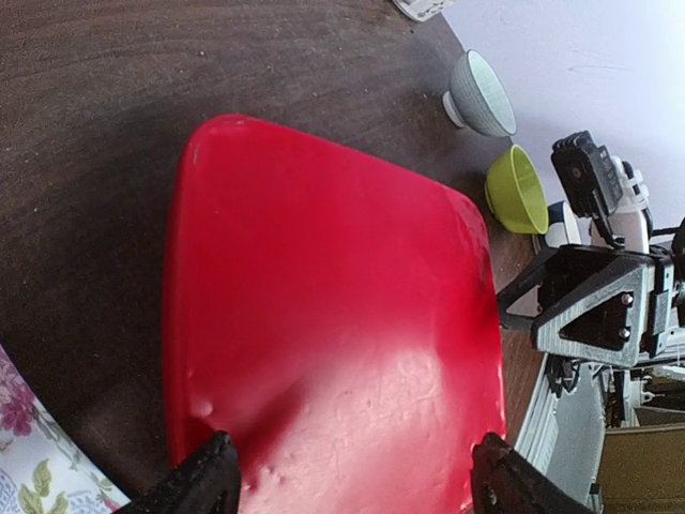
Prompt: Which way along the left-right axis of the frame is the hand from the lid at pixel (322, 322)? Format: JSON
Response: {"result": "right"}

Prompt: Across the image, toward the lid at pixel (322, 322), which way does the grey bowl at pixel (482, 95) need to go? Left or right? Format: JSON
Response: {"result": "left"}

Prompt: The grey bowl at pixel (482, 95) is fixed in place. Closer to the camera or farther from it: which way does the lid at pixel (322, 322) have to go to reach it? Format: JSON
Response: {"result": "farther"}

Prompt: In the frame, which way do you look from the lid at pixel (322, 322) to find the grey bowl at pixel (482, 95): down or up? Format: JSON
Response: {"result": "up"}

